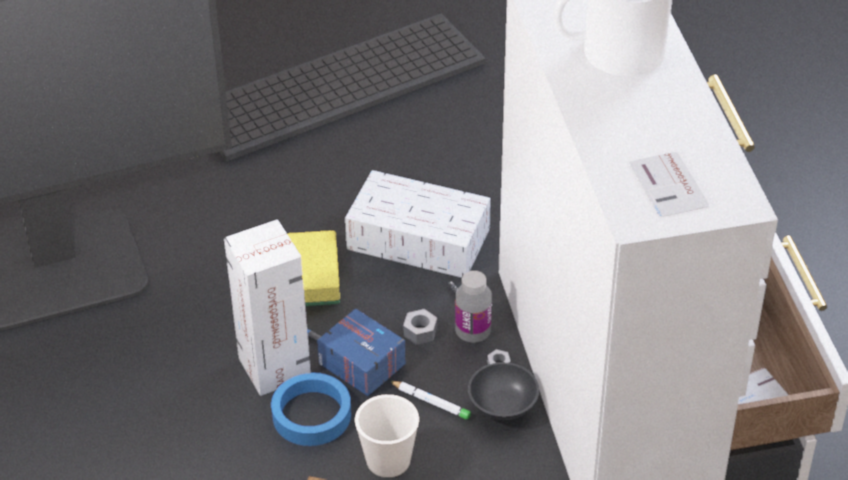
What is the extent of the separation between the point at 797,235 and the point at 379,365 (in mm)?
623

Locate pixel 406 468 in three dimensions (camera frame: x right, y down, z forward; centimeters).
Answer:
(-2.1, 27.4, 210.1)

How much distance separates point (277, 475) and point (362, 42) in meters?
0.824

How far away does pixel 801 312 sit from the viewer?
2046 millimetres

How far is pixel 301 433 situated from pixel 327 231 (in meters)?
0.339

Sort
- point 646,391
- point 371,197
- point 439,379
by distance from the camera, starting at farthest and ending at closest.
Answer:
point 371,197, point 439,379, point 646,391

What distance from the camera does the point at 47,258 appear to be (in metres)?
2.334

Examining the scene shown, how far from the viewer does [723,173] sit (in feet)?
5.837

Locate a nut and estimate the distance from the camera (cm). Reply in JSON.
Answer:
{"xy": [417, 321], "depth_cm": 226.5}

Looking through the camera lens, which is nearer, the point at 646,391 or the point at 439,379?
the point at 646,391

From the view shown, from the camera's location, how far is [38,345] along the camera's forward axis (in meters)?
2.251

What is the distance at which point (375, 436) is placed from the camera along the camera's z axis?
2.113m

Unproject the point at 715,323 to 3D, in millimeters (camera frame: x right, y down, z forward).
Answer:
(302, 87, 1819)

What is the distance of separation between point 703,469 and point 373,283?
548mm

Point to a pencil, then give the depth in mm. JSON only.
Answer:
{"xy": [433, 400], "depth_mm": 2167}

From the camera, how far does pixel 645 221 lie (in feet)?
5.675

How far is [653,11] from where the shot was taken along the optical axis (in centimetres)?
183.8

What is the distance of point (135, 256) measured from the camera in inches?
92.58
